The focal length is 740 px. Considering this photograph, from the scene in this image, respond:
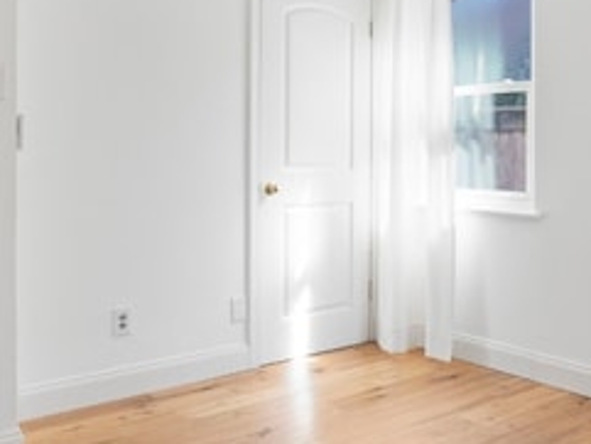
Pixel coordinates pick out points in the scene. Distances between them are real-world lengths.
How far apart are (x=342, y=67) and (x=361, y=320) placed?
1.47 meters

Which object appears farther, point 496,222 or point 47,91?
point 496,222

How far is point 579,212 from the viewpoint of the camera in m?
3.38

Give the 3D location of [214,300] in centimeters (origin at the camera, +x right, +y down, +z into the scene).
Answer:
(-40, 38, 377)

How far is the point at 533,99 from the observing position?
11.7 ft

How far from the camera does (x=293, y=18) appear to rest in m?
3.92

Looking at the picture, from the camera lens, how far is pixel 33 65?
313 centimetres

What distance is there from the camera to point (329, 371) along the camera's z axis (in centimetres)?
386

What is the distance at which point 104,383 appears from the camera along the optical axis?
11.2 feet

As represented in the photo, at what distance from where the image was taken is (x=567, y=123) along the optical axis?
3.40m

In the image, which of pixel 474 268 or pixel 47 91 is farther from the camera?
pixel 474 268

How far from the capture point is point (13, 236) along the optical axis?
273 cm

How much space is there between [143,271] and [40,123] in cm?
82

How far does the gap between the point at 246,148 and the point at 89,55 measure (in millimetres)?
920

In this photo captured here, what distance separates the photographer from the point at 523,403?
3341 millimetres

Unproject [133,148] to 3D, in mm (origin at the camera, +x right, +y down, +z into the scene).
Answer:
(-739, -347, 3443)

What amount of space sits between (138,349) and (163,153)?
3.03 feet

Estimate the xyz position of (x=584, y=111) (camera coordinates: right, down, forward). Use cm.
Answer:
(134, -51, 333)

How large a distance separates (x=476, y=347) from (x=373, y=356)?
1.86ft

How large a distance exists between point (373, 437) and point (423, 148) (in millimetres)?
1676

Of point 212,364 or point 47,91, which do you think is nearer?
point 47,91
